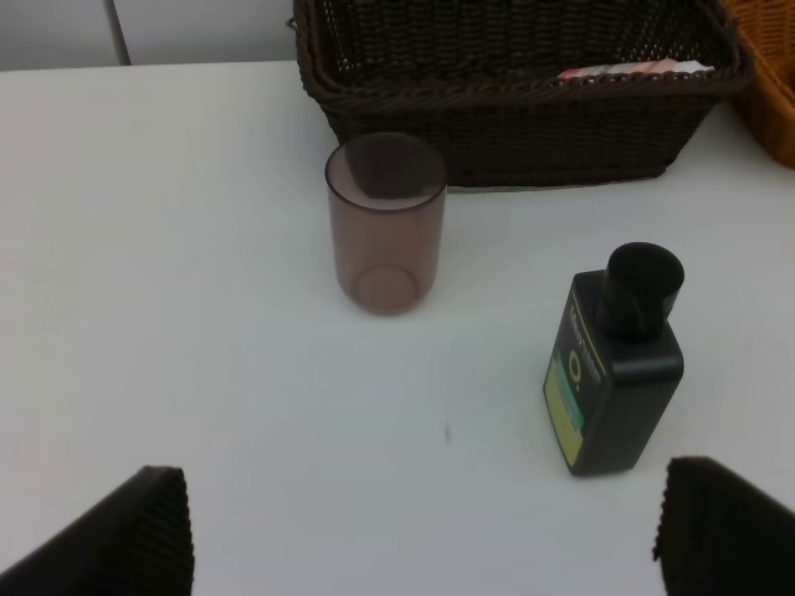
Input: How much further along its pointing direction must the tool tip go to reach the level of the pump bottle near (616,360) in cm? Tell me briefly.
Output: 19cm along the approach axis.
Input: left/right distance from the fingertips to the pump bottle near (616,360)
Use cm. Answer in a sentence.
Output: That's 9cm right.
Input: distance camera the cup near (384,225)
Use cm. Tell me briefly.
Output: Around 41cm.
Input: Looking at this frame, should the TCP go left to align with the cup near (384,225)? True or false?
Output: True.
